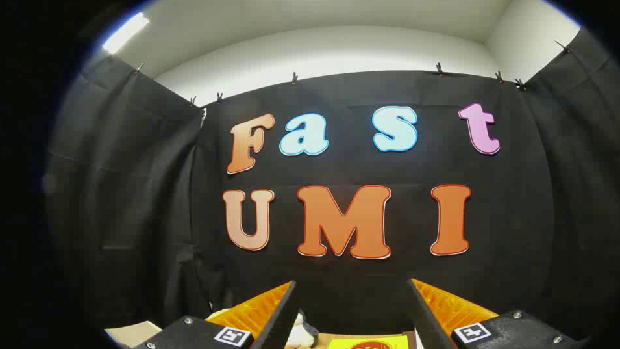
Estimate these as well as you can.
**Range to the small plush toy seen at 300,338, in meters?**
The depth is 0.481 m.

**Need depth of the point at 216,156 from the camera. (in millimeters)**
Its depth is about 1129 mm.

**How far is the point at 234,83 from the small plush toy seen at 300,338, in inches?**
Around 62.3 in, point to point.

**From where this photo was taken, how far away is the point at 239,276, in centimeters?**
The depth is 91.5 cm.

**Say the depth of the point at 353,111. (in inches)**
Looks like 34.6 in.

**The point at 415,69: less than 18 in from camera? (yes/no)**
no

